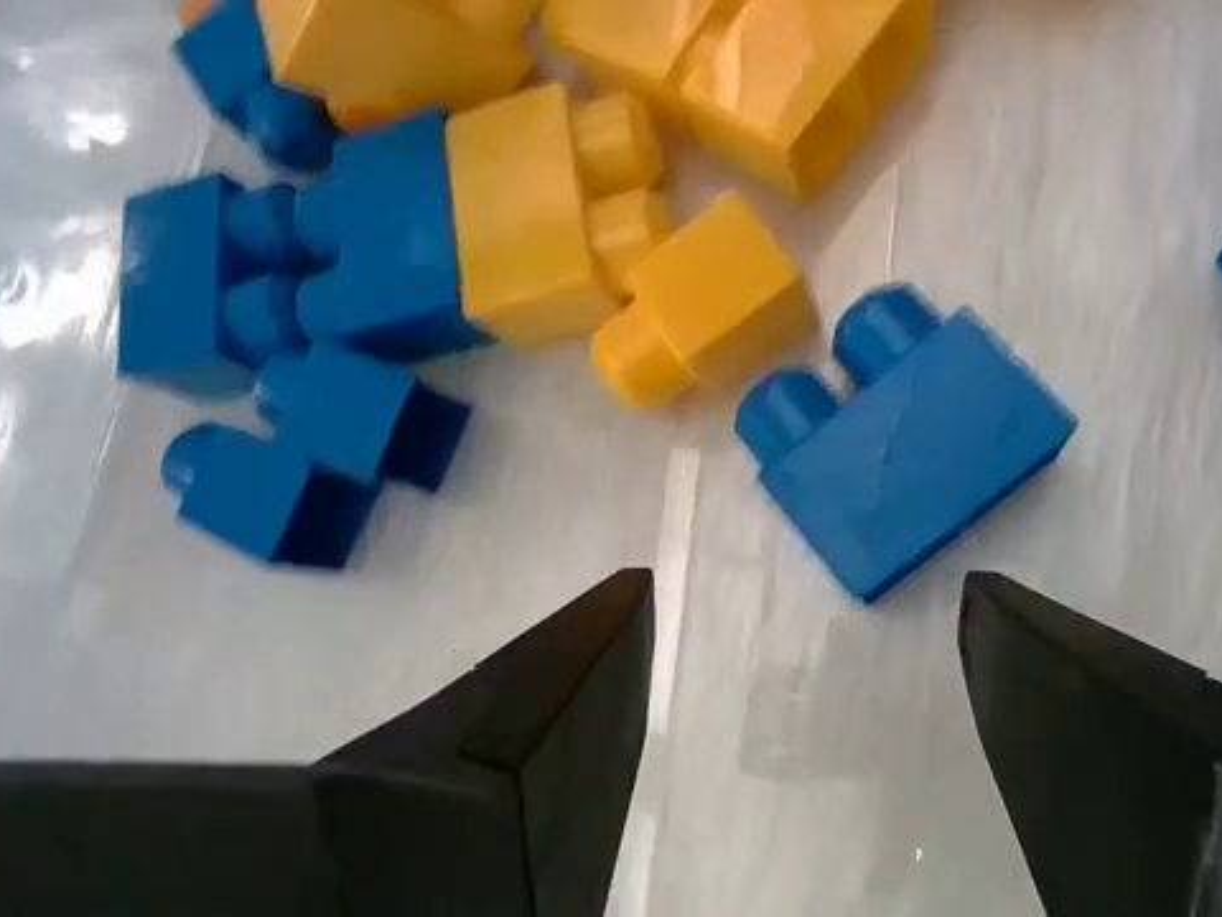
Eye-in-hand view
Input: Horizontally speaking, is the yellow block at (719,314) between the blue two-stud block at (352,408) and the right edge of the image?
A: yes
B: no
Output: A: yes
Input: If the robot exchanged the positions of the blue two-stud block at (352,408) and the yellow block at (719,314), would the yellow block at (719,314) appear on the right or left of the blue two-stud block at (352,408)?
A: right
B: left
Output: B: left
